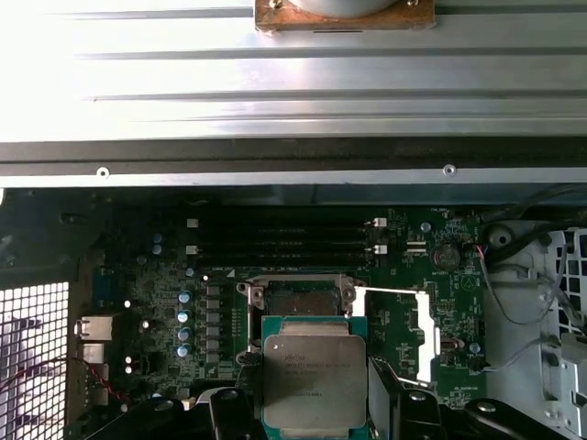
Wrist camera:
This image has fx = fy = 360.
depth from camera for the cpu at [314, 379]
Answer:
14.4 centimeters
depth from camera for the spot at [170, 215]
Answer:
29.3 centimeters
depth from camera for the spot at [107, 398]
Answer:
26.9 centimeters
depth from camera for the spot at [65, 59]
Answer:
32.8 centimeters
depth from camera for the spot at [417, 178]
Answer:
14.2 centimeters
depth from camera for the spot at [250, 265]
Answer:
28.8 centimeters
